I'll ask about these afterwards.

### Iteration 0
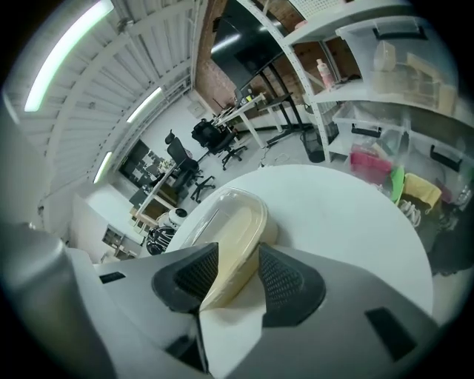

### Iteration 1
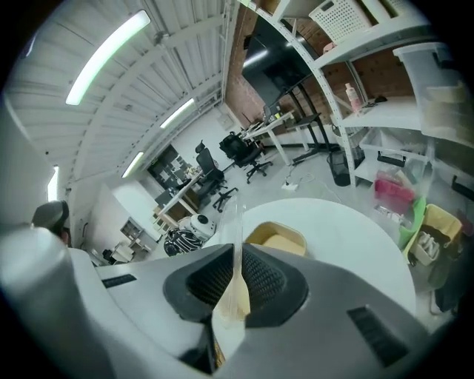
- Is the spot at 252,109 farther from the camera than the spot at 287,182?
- Yes
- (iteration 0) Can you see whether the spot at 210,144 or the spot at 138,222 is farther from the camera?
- The spot at 138,222
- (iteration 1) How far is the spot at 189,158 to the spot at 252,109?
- 3.16 m
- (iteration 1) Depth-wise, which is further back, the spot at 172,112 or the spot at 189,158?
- The spot at 189,158
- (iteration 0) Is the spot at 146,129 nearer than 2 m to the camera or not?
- No
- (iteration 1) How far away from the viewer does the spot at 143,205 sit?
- 3.34 m
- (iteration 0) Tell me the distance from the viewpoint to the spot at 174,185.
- 1.77 m
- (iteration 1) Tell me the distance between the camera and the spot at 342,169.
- 0.78 m
